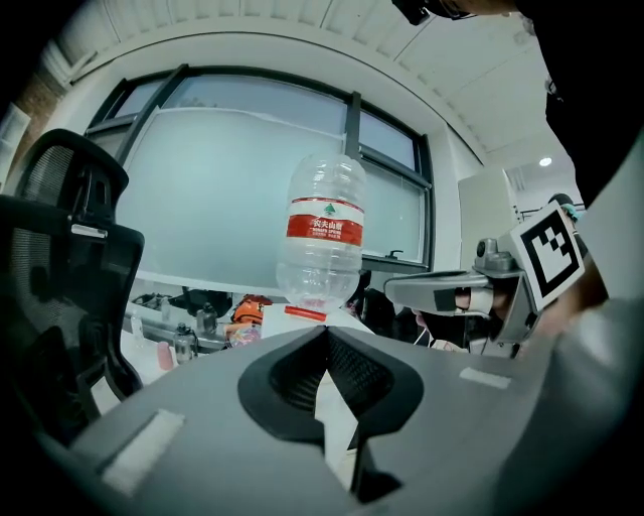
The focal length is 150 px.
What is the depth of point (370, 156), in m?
0.967
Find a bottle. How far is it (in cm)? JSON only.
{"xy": [320, 255], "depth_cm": 33.5}
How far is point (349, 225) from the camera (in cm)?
34.4
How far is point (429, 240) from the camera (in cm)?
117.7
